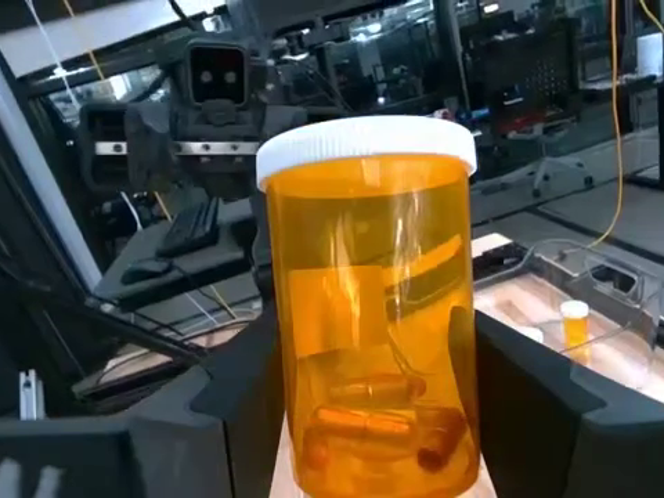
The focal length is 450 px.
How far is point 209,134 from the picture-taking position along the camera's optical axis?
31.9cm

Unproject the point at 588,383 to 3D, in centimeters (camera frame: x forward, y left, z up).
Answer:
(6.6, -3.8, -2.0)

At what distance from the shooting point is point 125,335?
61.2cm

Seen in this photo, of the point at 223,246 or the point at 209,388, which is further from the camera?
the point at 223,246

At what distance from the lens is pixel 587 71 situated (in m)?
2.398

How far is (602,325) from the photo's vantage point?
1.718 ft

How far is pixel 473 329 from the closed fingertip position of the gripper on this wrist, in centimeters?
2.6

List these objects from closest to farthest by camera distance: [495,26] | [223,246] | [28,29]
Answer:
[223,246]
[495,26]
[28,29]

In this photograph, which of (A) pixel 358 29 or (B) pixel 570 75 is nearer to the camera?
(B) pixel 570 75

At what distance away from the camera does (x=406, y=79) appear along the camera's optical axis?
359.8 cm

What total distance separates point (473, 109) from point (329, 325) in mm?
2759

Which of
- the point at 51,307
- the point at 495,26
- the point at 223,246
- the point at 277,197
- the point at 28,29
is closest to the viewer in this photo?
the point at 277,197

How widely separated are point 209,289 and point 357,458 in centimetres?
96.4

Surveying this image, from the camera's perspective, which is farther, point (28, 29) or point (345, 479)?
point (28, 29)

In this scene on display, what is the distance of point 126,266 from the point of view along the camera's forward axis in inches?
42.91

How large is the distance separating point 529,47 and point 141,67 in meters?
2.914

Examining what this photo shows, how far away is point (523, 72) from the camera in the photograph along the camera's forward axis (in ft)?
7.010

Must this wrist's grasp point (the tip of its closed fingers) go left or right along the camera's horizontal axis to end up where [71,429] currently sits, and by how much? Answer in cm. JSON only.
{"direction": "left", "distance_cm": 3.2}

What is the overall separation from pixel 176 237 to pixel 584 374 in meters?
1.167

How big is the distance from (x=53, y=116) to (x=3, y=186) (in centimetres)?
86.3

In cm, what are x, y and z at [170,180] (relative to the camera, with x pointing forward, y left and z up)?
(31.6, 11.4, 4.8)

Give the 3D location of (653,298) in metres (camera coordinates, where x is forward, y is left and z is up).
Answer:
(0.412, -0.300, -0.046)

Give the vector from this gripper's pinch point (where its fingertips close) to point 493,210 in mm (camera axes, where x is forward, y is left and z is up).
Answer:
(3250, -1204, 305)

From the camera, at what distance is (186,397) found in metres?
0.064

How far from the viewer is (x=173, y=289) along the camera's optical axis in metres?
0.970

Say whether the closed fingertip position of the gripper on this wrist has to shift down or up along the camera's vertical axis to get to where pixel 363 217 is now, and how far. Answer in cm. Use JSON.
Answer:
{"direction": "up", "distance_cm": 2.4}

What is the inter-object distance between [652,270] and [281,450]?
7.304 ft
